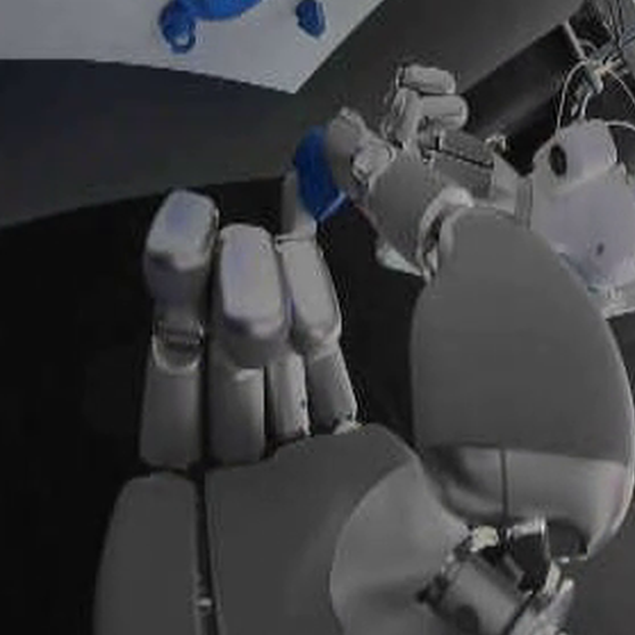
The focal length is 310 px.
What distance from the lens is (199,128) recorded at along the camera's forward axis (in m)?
0.267

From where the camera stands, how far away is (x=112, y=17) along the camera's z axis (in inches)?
4.52

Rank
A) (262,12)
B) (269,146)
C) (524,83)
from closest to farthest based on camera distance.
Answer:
1. (262,12)
2. (269,146)
3. (524,83)

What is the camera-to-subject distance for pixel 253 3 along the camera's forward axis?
137mm

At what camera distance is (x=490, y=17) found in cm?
28.1

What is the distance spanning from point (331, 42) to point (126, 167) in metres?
0.219

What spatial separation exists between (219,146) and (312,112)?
12.4 centimetres

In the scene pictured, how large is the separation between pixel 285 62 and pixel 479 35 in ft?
1.019

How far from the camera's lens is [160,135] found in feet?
0.798

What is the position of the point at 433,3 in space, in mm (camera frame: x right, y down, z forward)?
(114, -256, 228)

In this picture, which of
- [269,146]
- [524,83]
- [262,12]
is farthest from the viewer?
[524,83]

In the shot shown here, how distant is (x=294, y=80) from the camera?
267 millimetres

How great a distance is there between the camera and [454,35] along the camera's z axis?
0.985 feet

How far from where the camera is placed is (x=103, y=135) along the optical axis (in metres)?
0.198

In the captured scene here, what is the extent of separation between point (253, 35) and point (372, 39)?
0.142m

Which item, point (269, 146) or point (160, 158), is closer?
point (160, 158)

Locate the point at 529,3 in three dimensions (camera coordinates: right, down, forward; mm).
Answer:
(296, -351, 266)

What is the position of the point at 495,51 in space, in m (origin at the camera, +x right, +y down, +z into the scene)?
(0.305, -0.367, 0.386)

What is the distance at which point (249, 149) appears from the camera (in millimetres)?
359

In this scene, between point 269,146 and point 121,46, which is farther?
point 269,146

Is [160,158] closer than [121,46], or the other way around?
[121,46]

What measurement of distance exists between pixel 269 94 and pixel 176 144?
0.103 metres

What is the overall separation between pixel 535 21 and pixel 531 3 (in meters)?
0.087
